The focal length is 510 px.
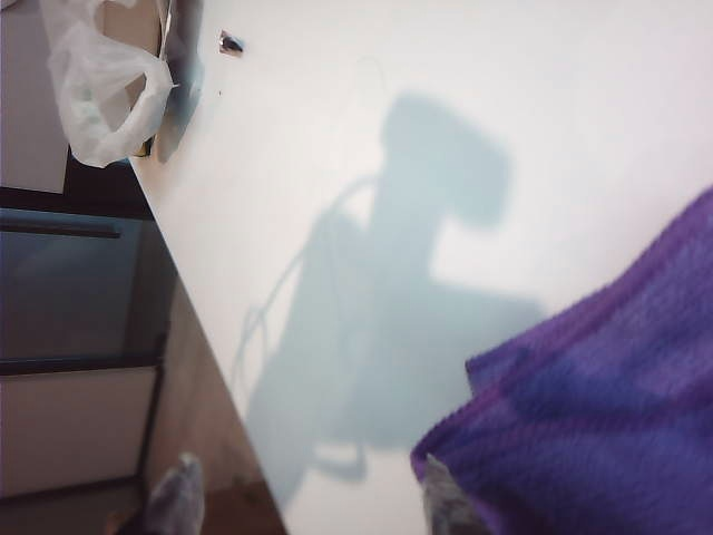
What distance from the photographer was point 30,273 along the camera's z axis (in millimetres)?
3039

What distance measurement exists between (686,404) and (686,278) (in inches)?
1.12

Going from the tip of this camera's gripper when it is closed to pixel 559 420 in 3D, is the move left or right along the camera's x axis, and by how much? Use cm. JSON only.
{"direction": "right", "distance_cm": 6.2}

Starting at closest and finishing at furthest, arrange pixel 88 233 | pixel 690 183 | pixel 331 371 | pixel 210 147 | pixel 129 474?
pixel 690 183
pixel 331 371
pixel 210 147
pixel 88 233
pixel 129 474

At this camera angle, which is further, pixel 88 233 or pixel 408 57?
pixel 88 233

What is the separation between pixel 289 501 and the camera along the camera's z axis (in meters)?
0.297

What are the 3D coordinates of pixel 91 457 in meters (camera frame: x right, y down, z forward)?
(-2.039, 1.441, 3.830)

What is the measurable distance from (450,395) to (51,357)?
387.1 cm

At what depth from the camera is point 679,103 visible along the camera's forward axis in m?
0.129

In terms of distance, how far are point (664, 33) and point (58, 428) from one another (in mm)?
4249

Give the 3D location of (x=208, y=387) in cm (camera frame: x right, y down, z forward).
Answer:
(-85.1, 67.0, 280.9)

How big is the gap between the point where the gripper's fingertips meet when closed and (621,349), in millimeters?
80

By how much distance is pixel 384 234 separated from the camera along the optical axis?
0.230 m

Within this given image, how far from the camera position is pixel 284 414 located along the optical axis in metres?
0.307

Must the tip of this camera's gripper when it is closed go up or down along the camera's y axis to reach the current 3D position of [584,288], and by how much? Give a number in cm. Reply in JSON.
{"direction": "up", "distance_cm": 3.1}

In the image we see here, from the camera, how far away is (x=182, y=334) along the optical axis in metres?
3.314

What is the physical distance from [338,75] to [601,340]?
0.652ft

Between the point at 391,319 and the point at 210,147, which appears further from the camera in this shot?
the point at 210,147

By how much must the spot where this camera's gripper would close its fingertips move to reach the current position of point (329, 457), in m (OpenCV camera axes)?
(-0.009, 0.062, 0.167)

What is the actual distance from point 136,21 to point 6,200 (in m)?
2.722

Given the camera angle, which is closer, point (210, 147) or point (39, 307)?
point (210, 147)

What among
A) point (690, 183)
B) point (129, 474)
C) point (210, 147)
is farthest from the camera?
point (129, 474)

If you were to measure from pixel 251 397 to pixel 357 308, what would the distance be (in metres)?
0.146

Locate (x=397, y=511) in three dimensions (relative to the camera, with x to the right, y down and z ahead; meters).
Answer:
(0.015, 0.104, 0.216)

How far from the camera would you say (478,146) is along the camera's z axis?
0.185 m

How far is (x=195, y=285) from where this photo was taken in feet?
1.538

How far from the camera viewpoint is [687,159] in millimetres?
127
